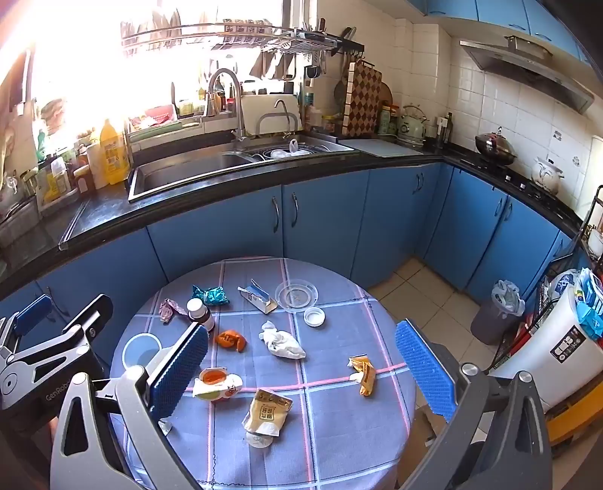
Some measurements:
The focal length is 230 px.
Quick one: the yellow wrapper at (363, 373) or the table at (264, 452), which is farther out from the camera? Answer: The yellow wrapper
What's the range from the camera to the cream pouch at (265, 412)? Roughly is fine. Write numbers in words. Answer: Twenty-seven centimetres
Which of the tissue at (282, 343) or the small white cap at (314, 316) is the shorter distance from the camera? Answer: The tissue
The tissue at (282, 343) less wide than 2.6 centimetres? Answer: Nope
